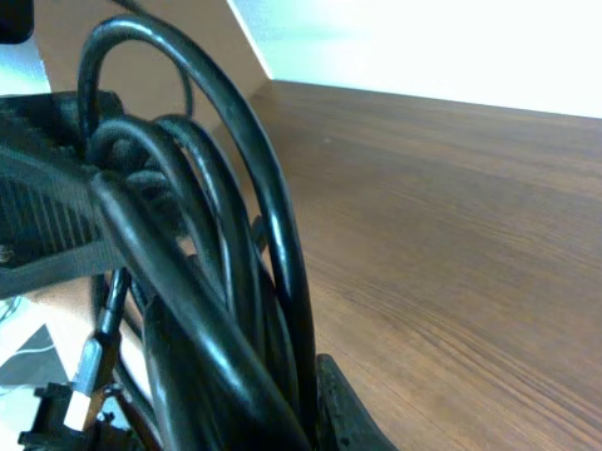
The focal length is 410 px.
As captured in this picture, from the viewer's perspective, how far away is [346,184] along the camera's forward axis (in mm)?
716

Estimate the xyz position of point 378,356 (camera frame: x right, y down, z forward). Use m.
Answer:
(0.092, 0.157, 0.492)

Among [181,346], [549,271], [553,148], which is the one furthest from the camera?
[553,148]

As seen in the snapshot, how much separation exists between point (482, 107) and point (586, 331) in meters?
0.421

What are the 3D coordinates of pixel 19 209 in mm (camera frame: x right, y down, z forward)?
(-84, -5, 118)

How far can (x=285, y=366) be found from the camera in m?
0.079

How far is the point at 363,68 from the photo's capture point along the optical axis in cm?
85.2

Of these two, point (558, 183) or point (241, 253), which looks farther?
point (558, 183)

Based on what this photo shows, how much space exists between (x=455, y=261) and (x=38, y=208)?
1.654 ft

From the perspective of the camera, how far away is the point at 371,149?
29.49 inches

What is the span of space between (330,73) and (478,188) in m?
0.492

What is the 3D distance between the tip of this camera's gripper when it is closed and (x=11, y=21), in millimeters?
154

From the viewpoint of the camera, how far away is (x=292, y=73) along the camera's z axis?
3.426 feet

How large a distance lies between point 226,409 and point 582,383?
1.475 feet

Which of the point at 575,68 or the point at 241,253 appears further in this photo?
the point at 575,68

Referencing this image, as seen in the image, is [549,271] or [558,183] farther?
[558,183]

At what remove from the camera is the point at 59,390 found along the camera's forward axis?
17.23 inches

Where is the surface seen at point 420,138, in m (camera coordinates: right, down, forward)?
(0.208, -0.152, 0.716)

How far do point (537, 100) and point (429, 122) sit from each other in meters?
0.168

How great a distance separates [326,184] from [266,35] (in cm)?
49.6

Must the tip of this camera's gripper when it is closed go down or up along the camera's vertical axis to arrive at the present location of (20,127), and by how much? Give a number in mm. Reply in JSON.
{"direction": "up", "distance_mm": 67}

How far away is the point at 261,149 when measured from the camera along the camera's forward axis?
87mm

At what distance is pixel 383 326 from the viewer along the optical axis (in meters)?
0.515

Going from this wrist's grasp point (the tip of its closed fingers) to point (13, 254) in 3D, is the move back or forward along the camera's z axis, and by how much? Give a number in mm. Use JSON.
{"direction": "forward", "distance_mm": 32}

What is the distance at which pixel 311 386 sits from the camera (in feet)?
0.272

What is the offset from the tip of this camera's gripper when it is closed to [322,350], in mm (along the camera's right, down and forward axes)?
(31, 126, 431)

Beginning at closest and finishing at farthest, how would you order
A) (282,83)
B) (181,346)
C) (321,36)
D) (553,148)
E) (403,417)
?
(181,346), (403,417), (553,148), (321,36), (282,83)
